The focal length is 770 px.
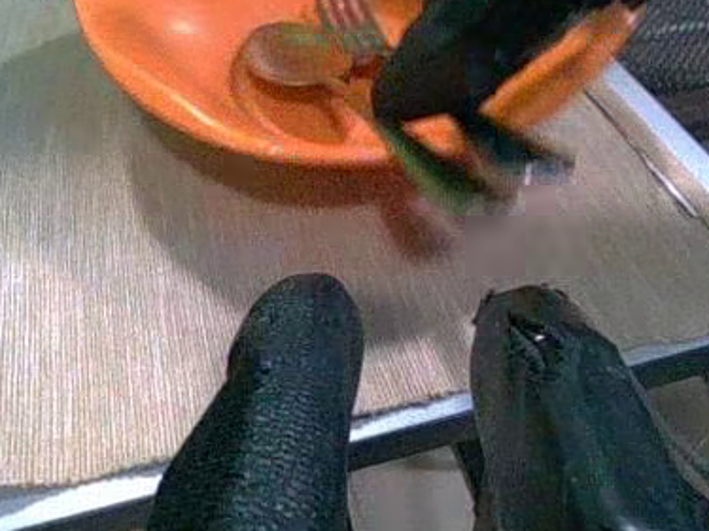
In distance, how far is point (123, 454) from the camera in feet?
0.645

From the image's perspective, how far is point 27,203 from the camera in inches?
10.11

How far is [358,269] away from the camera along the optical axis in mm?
238

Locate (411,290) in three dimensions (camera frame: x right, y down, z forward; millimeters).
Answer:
(17, 8, 232)

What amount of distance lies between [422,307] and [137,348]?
0.083m

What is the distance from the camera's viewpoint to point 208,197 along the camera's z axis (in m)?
0.259

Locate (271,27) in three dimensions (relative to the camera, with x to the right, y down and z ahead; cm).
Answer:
(-3.3, -9.4, 30.2)

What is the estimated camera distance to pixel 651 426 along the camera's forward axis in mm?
70

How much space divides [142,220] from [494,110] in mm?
118

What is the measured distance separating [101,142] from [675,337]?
20.5cm

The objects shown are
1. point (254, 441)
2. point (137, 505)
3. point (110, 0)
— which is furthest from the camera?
point (110, 0)

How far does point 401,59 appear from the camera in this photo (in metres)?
0.214

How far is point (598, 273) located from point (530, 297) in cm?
15.7

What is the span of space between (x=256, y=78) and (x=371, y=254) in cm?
8.9

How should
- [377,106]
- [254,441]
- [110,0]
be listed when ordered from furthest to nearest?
[110,0]
[377,106]
[254,441]

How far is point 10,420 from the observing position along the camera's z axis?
0.203 metres

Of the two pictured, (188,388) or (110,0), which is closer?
(188,388)

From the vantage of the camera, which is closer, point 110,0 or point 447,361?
point 447,361

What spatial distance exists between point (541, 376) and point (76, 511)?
150 mm

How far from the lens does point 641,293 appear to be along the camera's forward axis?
0.231 meters

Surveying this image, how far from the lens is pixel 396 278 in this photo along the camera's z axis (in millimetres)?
236

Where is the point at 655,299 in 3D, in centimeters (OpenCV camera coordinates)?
(9.0, 1.0, 22.9)
